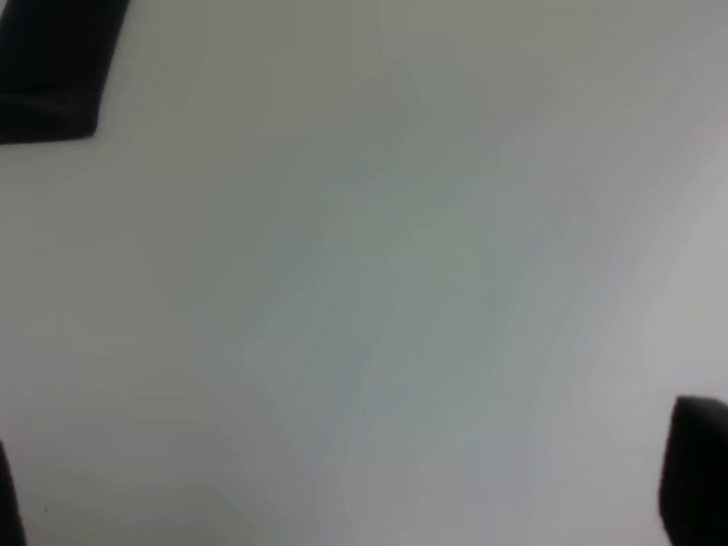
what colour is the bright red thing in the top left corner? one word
Black
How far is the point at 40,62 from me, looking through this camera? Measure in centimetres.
47.5 centimetres
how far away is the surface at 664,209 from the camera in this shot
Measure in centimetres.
43.9 centimetres
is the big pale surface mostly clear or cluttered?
mostly clear
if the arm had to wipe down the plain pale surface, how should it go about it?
light pressure, slow even strokes
